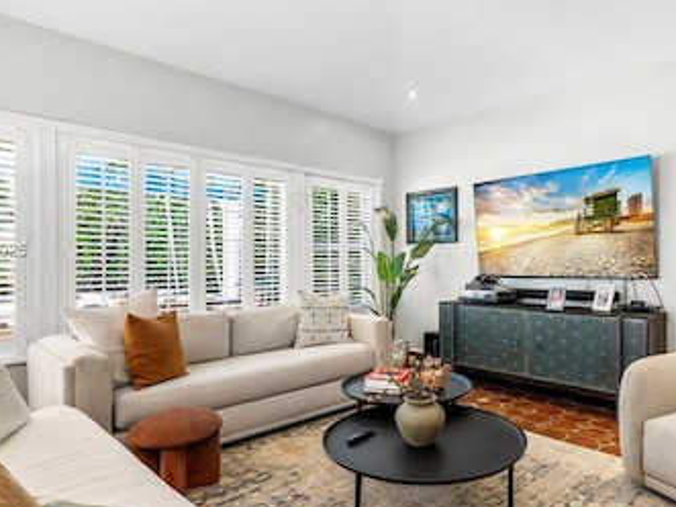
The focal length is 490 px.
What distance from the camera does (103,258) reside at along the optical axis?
13.0 ft

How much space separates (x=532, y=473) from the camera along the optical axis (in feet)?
8.28

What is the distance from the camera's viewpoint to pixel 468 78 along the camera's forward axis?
4.08 m

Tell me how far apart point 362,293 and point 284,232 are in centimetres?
126

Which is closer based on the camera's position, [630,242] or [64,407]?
[64,407]

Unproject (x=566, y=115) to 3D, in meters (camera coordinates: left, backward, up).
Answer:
(-2.12, -4.15, 1.27)

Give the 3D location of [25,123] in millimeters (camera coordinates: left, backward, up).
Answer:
(2022, -3661, 873)

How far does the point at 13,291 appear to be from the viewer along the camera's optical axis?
3641mm

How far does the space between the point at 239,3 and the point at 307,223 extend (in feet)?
7.87

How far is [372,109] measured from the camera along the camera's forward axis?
199 inches

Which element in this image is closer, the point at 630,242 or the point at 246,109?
the point at 630,242

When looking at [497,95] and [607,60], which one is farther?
[497,95]

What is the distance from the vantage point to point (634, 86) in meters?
3.68

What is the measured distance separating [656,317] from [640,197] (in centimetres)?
98

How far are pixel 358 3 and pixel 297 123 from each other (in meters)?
2.09

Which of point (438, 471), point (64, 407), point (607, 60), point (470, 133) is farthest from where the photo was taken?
point (470, 133)

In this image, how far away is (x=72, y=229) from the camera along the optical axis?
3.85 m

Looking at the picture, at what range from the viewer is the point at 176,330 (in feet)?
11.4

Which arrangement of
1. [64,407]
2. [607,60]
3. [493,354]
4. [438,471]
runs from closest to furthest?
[438,471], [64,407], [607,60], [493,354]

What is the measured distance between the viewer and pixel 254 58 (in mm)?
3947

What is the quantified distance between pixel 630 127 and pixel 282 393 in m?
3.47

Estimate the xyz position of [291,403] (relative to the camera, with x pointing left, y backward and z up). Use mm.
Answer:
(282, -3506, -1046)

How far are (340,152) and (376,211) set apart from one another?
779 mm
